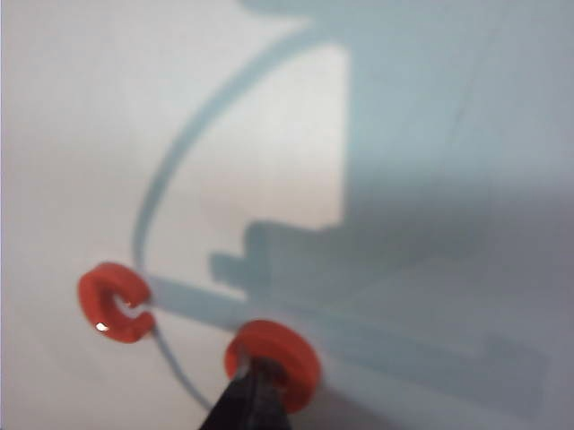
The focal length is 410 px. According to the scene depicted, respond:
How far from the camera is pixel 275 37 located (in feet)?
0.24

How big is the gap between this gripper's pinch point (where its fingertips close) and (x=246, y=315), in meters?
0.01

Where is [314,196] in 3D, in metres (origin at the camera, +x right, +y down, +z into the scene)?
(0.005, -0.004, 0.084)

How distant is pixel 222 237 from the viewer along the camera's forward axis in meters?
0.10

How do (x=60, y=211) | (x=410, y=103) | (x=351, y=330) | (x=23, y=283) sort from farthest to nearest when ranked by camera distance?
(x=23, y=283)
(x=60, y=211)
(x=351, y=330)
(x=410, y=103)

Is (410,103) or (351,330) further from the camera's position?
(351,330)

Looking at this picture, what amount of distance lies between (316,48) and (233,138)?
0.03 metres

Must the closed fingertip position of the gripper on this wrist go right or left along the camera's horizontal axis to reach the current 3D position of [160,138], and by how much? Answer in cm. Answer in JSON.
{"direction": "left", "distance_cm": 2.1}

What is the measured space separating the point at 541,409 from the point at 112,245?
10.8 centimetres

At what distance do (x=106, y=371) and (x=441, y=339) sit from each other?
0.11m

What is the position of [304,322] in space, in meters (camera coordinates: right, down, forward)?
(0.003, 0.025, 0.095)

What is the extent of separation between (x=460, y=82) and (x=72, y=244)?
0.11 metres

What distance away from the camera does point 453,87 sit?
0.07 metres

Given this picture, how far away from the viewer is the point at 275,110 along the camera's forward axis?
7.9cm

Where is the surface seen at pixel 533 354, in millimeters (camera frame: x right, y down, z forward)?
(47, 27, 79)

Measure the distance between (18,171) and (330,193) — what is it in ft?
0.30

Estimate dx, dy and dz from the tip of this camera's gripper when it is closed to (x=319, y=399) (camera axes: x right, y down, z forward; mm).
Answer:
(16, 10, 8)

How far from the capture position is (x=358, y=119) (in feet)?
0.24

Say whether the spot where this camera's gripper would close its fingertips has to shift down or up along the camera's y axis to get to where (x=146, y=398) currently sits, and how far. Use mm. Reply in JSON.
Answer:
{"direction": "down", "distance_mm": 23}

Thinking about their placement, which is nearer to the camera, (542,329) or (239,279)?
(542,329)

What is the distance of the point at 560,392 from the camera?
0.263 feet

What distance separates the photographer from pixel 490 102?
6.6 centimetres

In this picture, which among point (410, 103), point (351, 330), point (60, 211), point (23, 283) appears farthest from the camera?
point (23, 283)

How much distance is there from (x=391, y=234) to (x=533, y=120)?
31 mm

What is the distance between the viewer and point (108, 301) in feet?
0.39

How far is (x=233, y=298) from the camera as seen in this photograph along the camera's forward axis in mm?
103
